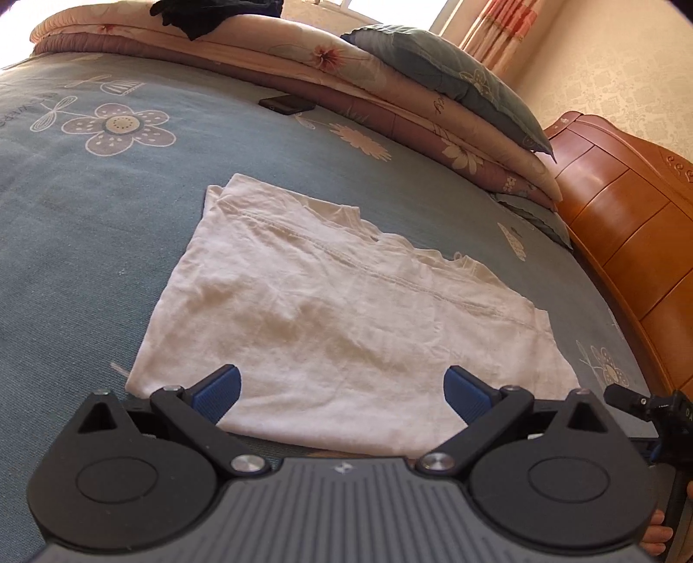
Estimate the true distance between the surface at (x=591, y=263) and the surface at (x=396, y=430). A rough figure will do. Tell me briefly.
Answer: About 42in apart.
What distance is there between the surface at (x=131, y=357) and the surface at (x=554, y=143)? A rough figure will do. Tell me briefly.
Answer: It's about 69in.
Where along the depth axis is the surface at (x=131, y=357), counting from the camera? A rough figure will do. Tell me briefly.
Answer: Maybe 6in.
